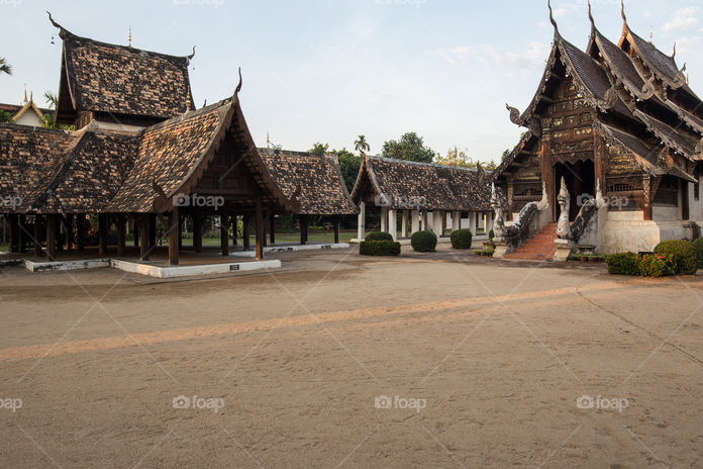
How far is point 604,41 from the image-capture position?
22.1m

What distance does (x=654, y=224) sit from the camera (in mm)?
17469

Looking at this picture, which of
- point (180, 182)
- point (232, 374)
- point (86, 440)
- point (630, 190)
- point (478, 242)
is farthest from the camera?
point (478, 242)

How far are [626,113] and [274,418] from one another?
19544 mm

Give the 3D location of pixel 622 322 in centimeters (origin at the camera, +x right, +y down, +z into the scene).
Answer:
(450, 146, 821)

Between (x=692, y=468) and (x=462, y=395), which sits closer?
(x=692, y=468)

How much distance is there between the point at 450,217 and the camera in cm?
3977

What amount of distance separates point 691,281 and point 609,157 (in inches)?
287

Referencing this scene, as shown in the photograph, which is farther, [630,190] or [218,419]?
[630,190]

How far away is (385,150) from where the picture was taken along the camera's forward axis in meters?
66.4

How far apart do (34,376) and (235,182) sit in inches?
446

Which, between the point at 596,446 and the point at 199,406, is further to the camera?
the point at 199,406

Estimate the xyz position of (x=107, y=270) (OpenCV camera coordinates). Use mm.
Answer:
(-8306, 1213, 17947)

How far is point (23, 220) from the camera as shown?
24.1m

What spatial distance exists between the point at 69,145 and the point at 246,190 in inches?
366

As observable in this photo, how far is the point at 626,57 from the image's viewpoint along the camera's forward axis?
24.2 metres

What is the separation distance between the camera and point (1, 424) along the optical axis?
15.7 feet

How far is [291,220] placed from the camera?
50.9m

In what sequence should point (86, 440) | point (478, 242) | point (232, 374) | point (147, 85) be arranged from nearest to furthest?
point (86, 440), point (232, 374), point (147, 85), point (478, 242)

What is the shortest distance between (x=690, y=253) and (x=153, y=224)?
1931 cm

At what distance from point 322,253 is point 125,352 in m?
18.3

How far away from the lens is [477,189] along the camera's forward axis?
38576mm

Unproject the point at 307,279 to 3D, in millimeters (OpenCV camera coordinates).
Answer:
(-1244, 1291, 14815)
